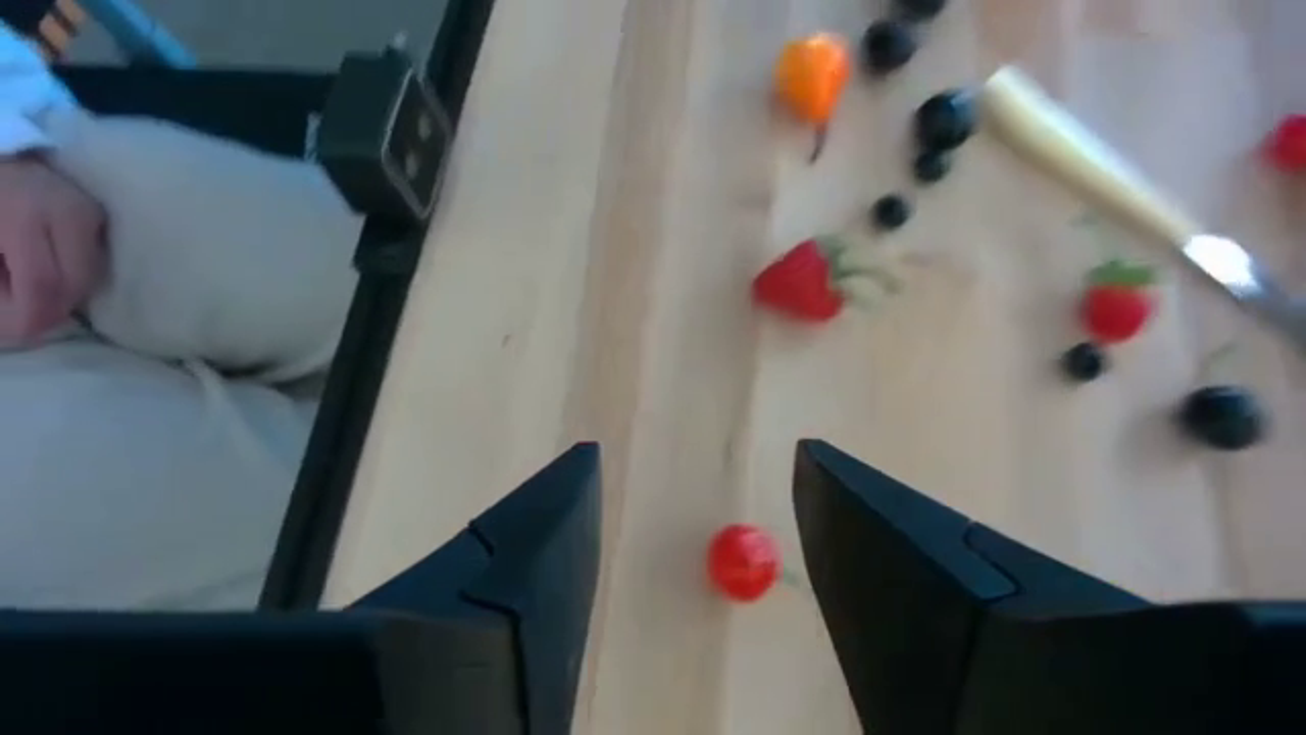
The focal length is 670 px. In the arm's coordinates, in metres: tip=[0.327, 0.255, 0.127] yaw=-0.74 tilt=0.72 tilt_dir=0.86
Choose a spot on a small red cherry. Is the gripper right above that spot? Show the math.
Small red cherry: at (745, 556)
Spot straight below the gripper: (685, 548)
Offset right in the image ≈ 0.018 m
Offset up in the image ≈ -0.004 m
Image right, in the arm's axes = (cos(yaw), sin(yaw)) = (cos(-0.74), sin(-0.74)) = (0.738, -0.674)
Image up, in the arm's axes = (-sin(yaw), cos(yaw)) = (0.674, 0.738)
Move = offset right * image right + offset up * image up = 0.018 * (0.738, -0.674) + (-0.004) * (0.674, 0.738) = (0.011, -0.015) m
Target = tip + move = (0.327, 0.255) + (0.011, -0.015) = (0.338, 0.240) m
Length of the move = sqrt(0.011^2 + (-0.015)^2) = 0.019 m
Lined up (within 0.02 m)? 0.019 < 0.02, so yes
